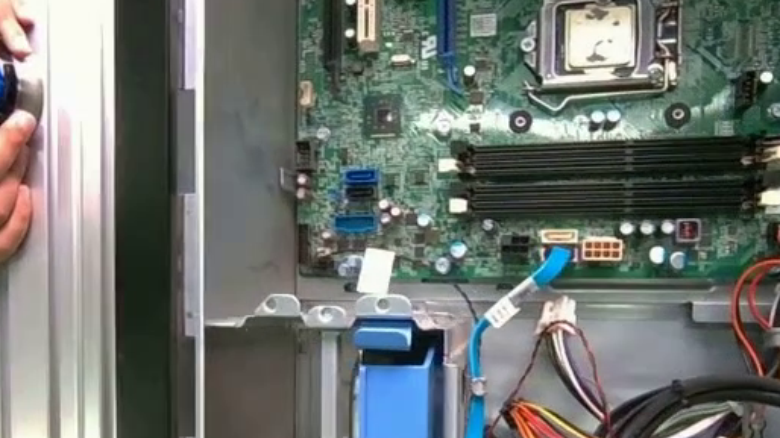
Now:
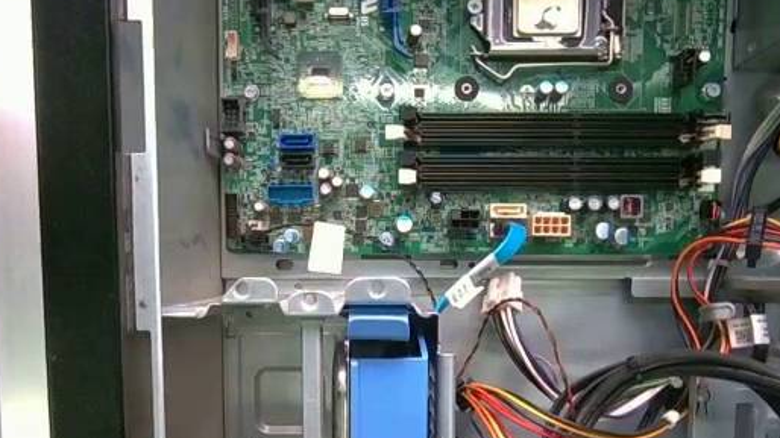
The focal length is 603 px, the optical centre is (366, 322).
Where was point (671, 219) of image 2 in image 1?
[735, 242]
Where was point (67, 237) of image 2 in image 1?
[133, 260]
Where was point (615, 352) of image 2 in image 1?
[671, 377]
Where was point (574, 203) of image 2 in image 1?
[625, 228]
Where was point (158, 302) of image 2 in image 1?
[202, 313]
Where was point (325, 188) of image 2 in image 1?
[385, 218]
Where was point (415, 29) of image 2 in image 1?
[468, 70]
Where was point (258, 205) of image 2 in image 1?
[326, 234]
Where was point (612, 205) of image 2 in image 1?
[666, 229]
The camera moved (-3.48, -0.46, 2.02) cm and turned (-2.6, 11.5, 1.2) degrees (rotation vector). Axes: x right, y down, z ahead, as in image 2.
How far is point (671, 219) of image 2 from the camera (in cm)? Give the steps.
Same point in image 1: (735, 242)
Lens distortion: small
With the camera's turn undone = (735, 242) rotated by (2.6, -11.5, -1.2) degrees = (585, 217)
Parallax in x = 585 - 671 = -86 px
Pixels from centre = 585 - 366 = 219 px
Depth = (focal length · move right - pixels from centre · move ahead) / parallax = (603 · (-3.48) - 219 · 2.02) / (-86) = (-2098.44 - 442.38) / (-86) = -2540.82 / (-86) = 29.5 cm
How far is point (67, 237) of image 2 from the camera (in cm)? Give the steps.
Same point in image 1: (133, 260)
Lens distortion: small
With the camera's turn undone = (133, 260) rotated by (2.6, -11.5, -1.2) degrees = (-24, 231)
Parallax in x = -24 - 67 = -91 px
Pixels from centre = -24 - 366 = -390 px
Depth = (focal length · move right - pixels from centre · move ahead) / parallax = (603 · (-3.48) - (-390) · 2.02) / (-91) = (-2098.44 - (-787.8)) / (-91) = -1310.64 / (-91) = 14.4 cm
